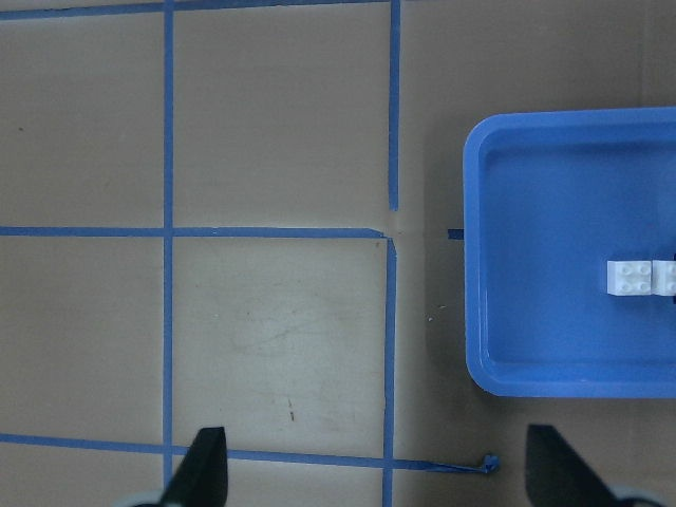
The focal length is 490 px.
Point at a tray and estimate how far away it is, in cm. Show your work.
Position in the image: (508, 210)
Opposite edges: (569, 111), (569, 397)
Size in the image = 397 - 111 = 286 px
True size ≈ 26.5 cm
Depth = focal length × true size / size in the image = 490 × 26.5 / 286 = 45.4 cm
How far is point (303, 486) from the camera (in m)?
0.521
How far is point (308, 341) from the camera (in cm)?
51.6
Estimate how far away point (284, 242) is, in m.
0.517
